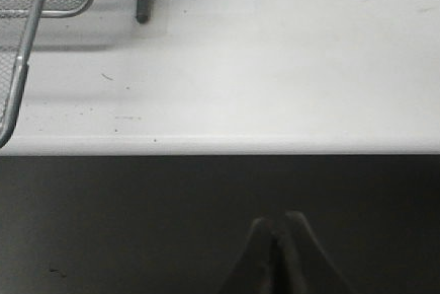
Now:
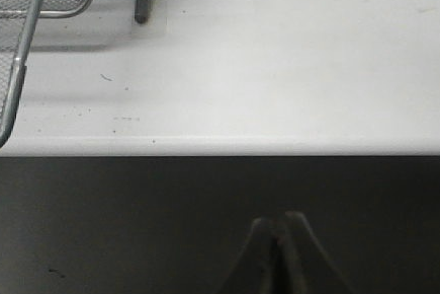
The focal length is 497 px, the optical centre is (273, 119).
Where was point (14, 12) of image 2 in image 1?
[16, 12]
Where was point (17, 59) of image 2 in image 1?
[19, 58]
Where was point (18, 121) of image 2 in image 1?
[20, 120]
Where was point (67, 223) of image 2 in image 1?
[68, 223]
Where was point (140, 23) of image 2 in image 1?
[141, 23]
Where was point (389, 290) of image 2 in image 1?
[390, 290]
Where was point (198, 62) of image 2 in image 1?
[199, 61]
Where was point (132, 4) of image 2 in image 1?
[133, 4]
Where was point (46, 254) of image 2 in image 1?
[46, 254]
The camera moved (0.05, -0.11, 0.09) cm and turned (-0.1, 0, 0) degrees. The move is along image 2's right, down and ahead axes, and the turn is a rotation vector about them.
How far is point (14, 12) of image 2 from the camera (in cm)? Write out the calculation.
In image 1: (16, 12)
Lens distortion: small
Without the rotation = (16, 12) rotated by (0.1, 0, 0) degrees = (16, 11)
Shift in x = 16 - 14 = 2 px, too small to triangulate
Depth ≈ 38.6 cm
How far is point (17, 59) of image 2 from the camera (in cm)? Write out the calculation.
In image 1: (19, 58)
Lens distortion: small
Without the rotation = (19, 58) rotated by (0.1, 0, 0) degrees = (19, 57)
Shift in x = 19 - 17 = 2 px, too small to triangulate
Depth ≈ 27.4 cm
